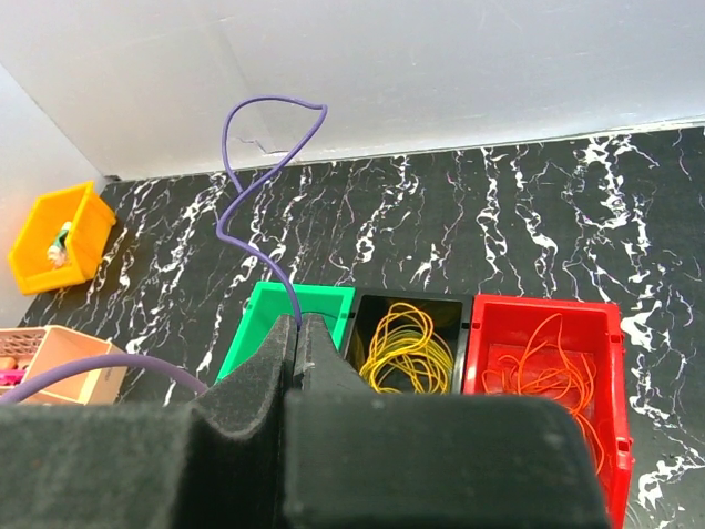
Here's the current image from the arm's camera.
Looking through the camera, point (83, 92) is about 78.5 centimetres away.
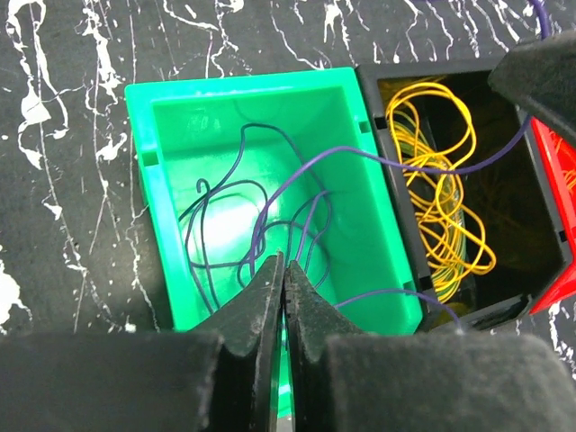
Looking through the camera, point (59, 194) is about 22.8 centimetres away.
